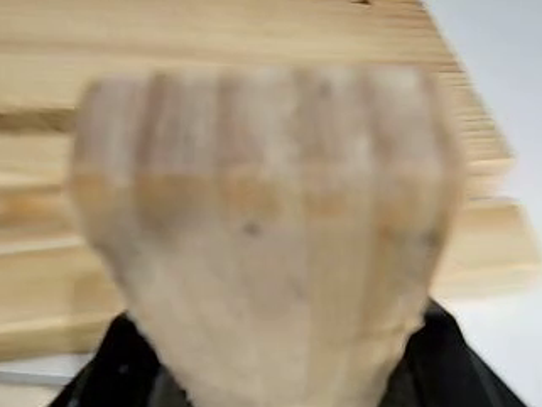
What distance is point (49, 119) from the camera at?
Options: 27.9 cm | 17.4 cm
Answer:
17.4 cm
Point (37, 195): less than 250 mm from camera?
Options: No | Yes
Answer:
Yes
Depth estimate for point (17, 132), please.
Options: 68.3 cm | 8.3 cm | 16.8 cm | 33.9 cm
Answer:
16.8 cm
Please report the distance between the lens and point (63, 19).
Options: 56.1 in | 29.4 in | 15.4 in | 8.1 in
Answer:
8.1 in
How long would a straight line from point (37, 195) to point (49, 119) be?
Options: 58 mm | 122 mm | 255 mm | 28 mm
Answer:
28 mm
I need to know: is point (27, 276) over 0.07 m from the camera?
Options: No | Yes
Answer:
Yes
